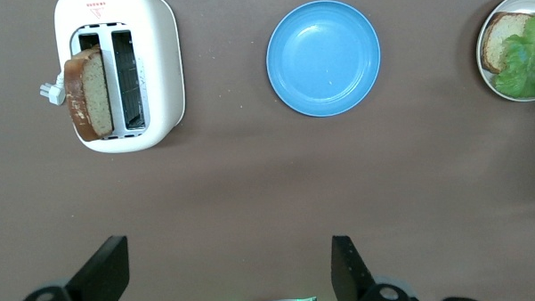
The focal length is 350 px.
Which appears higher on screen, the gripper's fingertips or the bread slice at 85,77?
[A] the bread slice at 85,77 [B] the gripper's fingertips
A
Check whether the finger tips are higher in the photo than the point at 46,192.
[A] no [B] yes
A
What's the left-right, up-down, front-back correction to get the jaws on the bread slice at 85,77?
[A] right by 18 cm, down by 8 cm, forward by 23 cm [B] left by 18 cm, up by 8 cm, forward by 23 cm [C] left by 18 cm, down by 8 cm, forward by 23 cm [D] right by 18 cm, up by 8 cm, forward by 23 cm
B
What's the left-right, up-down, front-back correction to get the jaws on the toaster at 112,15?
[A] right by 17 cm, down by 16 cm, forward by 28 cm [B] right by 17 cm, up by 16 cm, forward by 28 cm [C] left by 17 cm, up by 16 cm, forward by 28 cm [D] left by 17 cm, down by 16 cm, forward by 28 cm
C
